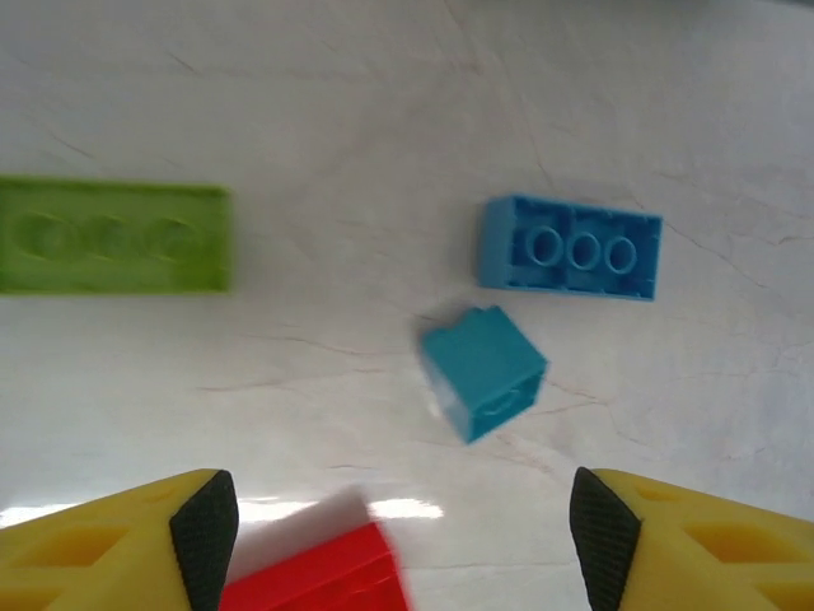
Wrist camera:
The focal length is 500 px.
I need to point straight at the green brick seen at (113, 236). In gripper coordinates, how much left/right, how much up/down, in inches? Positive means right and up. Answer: (-3.2, 1.1)
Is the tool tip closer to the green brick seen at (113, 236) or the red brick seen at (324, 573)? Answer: red brick
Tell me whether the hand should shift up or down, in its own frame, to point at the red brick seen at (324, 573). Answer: down
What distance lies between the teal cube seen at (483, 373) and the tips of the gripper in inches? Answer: 2.9
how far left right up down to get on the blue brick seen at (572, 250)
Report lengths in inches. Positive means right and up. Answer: (2.4, 0.5)
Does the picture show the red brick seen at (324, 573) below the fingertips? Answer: yes
